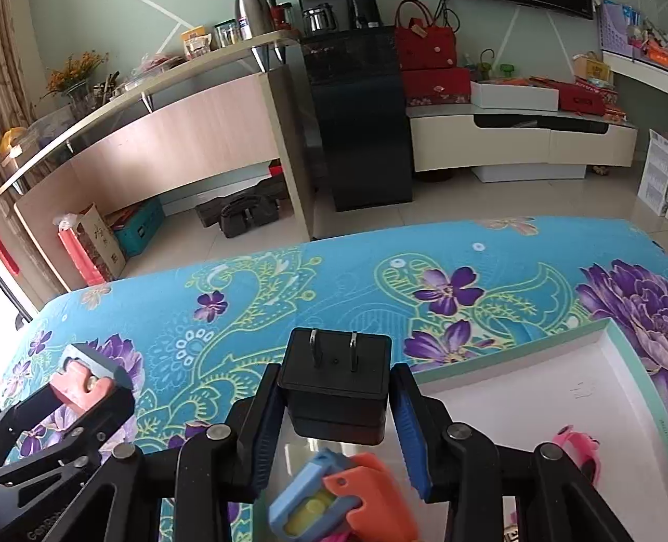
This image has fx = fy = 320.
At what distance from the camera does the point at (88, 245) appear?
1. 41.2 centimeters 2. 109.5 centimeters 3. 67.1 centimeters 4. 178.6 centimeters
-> 2
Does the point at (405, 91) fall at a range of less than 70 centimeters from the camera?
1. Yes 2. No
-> 2
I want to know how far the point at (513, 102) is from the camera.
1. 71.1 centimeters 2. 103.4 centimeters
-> 2
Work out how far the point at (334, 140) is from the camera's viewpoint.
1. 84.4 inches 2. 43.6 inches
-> 2
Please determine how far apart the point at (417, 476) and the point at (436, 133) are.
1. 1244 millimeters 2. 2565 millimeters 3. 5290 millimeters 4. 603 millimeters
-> 1
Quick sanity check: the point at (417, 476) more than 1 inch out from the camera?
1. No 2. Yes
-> 2
